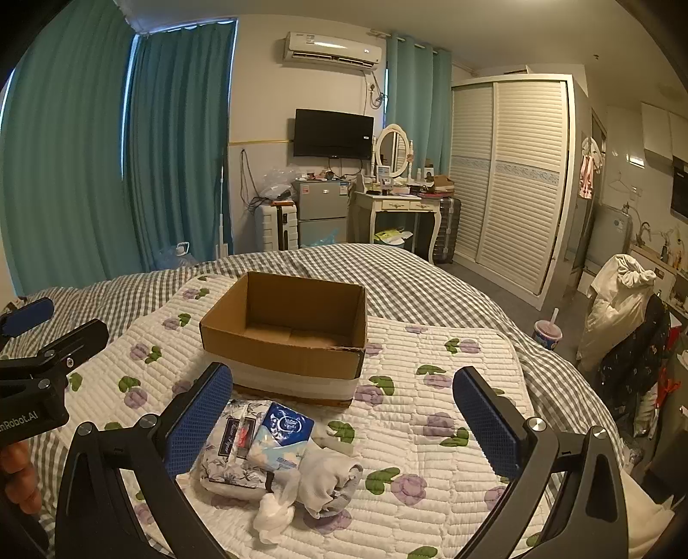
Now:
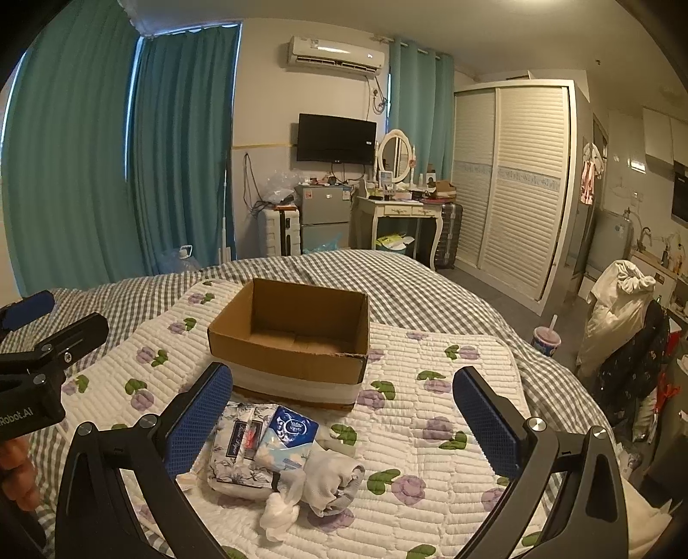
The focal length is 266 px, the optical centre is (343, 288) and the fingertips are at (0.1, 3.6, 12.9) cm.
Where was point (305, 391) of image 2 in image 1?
[300, 387]
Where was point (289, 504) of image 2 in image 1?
[283, 505]
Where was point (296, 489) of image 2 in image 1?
[291, 489]
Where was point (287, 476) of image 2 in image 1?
[281, 476]
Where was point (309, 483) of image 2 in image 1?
[304, 484]
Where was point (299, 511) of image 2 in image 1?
[294, 512]
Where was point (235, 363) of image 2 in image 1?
[228, 359]
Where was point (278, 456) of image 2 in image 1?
[272, 455]
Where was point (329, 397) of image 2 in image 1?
[325, 392]
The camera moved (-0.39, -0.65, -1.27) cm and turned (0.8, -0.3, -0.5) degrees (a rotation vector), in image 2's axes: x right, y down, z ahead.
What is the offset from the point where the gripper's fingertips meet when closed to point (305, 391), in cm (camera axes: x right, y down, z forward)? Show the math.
Same point in image 1: (300, 387)
Lens distortion: small
Corrected for the turn = (300, 387) rotated by (-0.8, 0.3, 0.5) degrees = (300, 391)
Disparity in x = 300 - 305 = -5 px, too small to triangulate
Depth ≈ 33.9 cm
Right of the camera ≈ -5.2 cm
Down from the camera ≈ 13.9 cm
From the fingertips = (right, down, depth) - fingertips = (-5.2, 13.9, 33.9) - (0.1, 3.6, 12.9) = (-5.3, 10.3, 21.0) cm
Between the fingers? no
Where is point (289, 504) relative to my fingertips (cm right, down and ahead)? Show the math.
Same point in image 1: (283, 505)
Lens distortion: too large to triangulate
Depth ≈ 19.3 cm
Right of the camera ≈ -5.3 cm
Down from the camera ≈ 21.2 cm
From the fingertips = (right, down, depth) - fingertips = (-5.3, 21.2, 19.3) - (0.1, 3.6, 12.9) = (-5.4, 17.6, 6.4) cm
Between the fingers? no
